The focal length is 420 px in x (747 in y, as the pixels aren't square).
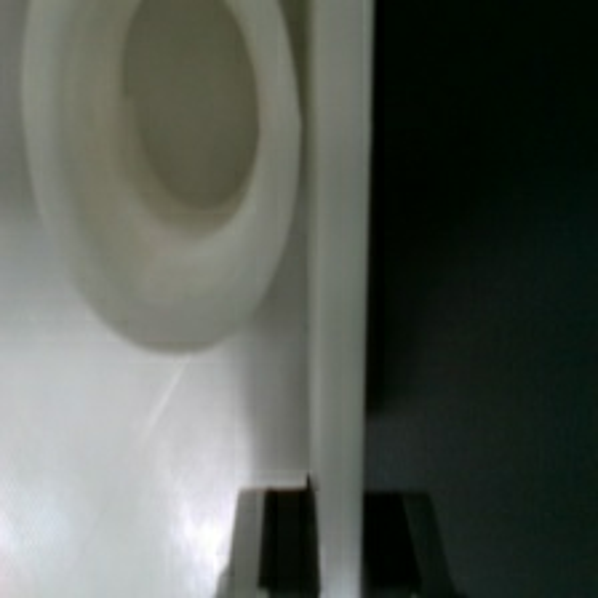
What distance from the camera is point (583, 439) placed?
102mm

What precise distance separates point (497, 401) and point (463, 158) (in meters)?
0.034

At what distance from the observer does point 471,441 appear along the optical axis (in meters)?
0.100

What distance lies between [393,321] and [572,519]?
0.188 feet

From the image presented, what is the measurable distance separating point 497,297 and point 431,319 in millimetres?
15

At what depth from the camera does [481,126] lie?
0.086 metres

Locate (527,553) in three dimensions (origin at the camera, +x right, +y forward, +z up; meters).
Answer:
(0.057, 0.107, -0.037)

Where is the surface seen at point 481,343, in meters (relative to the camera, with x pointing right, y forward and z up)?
(0.040, 0.095, -0.006)

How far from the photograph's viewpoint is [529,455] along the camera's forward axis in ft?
0.333

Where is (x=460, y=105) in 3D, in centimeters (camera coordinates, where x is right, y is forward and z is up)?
(3.1, 8.4, 2.1)

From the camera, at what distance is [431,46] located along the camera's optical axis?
0.082 metres

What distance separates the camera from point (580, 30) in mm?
83

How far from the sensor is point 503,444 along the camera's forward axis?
0.100 meters

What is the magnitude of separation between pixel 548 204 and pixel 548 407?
2.8cm

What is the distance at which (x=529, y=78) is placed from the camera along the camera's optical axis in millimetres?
84

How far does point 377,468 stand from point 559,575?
0.174 ft

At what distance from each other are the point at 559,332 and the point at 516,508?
1.06 inches

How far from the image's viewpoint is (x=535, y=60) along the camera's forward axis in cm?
8.4
